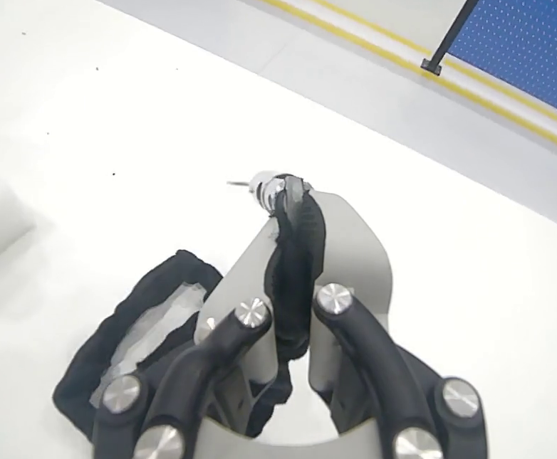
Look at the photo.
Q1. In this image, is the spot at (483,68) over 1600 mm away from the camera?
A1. yes

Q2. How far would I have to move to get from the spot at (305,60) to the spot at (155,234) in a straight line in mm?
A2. 1924 mm

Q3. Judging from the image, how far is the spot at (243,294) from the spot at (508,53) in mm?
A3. 2608 mm

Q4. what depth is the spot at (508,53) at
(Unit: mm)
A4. 1974 mm

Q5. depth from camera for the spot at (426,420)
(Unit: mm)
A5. 61 mm

